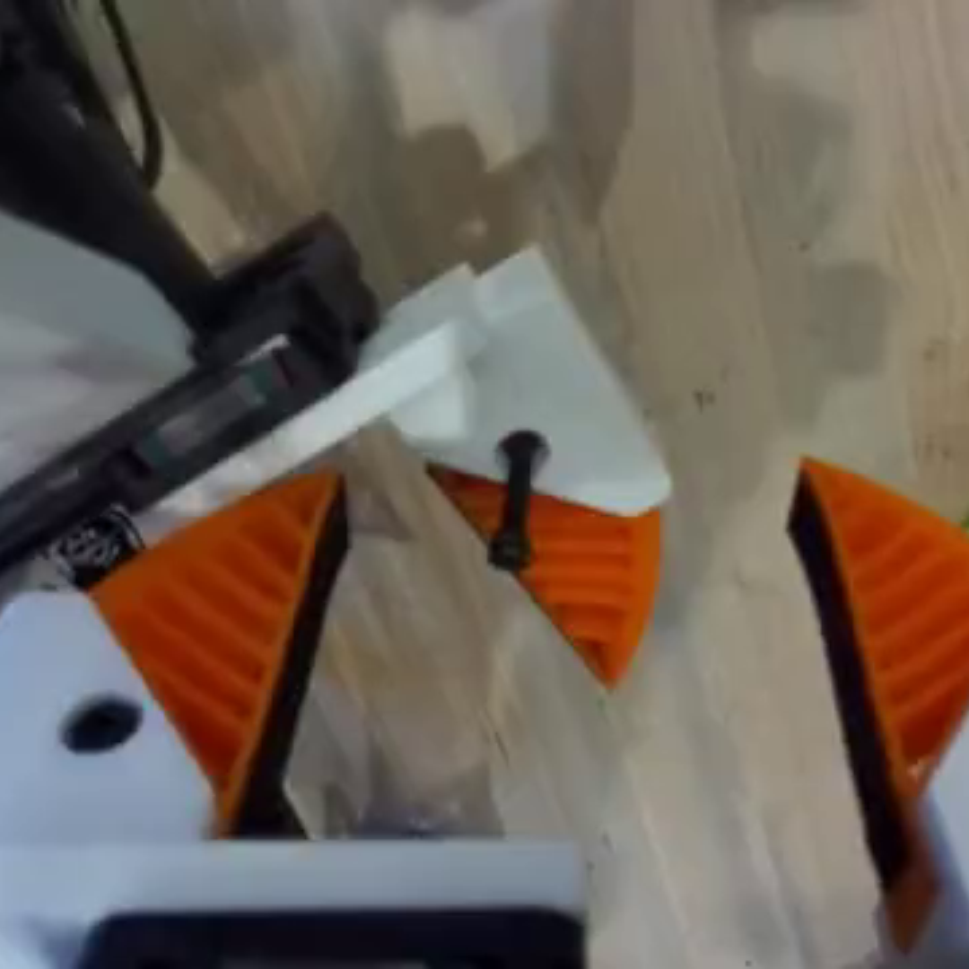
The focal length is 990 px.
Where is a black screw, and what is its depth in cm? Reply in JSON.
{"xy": [520, 448], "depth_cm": 19.8}
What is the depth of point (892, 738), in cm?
12.3
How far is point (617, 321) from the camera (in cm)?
36.1
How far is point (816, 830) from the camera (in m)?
0.479
